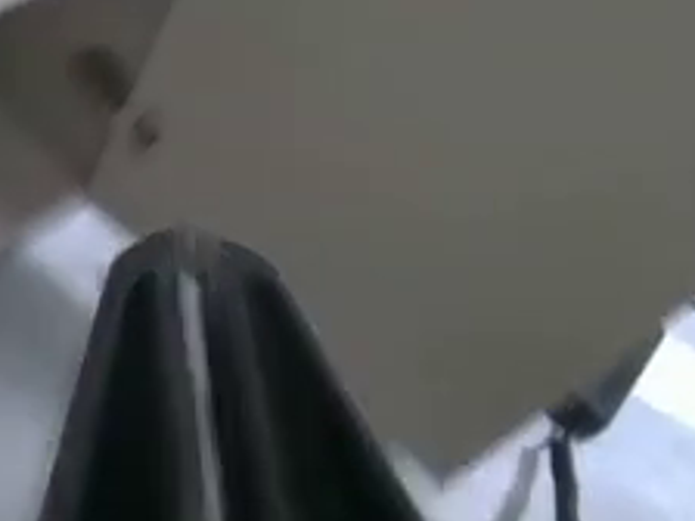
Determine whether the spot at x=529, y=44 is positioned at a distance of less than 20 inches from the camera. Format: JSON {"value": false}
Tell me the distance from the viewpoint to the spot at x=547, y=57. Use inches. No need to be exact. Format: JSON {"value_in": 25}
distance the spot at x=529, y=44 and the spot at x=72, y=175
Use inches. No need to be exact. Format: JSON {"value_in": 17}
